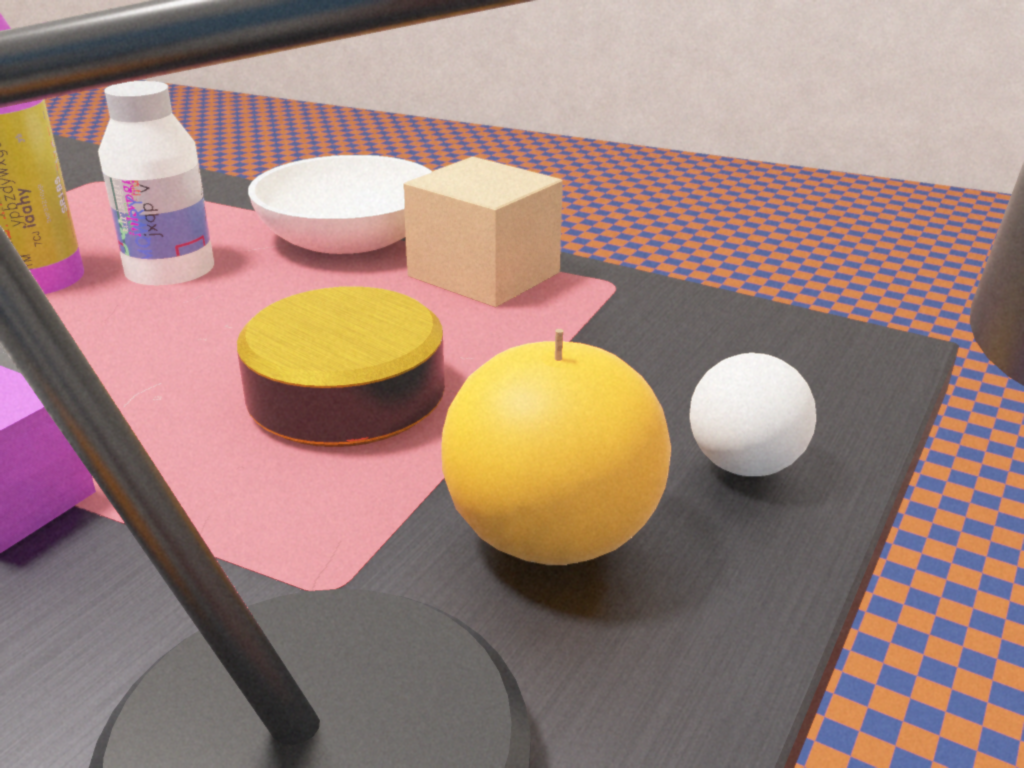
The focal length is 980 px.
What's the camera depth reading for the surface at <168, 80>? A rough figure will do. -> roughly 3574 mm
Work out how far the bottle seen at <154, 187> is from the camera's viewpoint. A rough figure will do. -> roughly 496 mm
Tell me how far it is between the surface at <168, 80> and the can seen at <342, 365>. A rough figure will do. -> roughly 3585 mm
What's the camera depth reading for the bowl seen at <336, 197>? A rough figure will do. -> roughly 608 mm
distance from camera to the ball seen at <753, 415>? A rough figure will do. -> roughly 349 mm
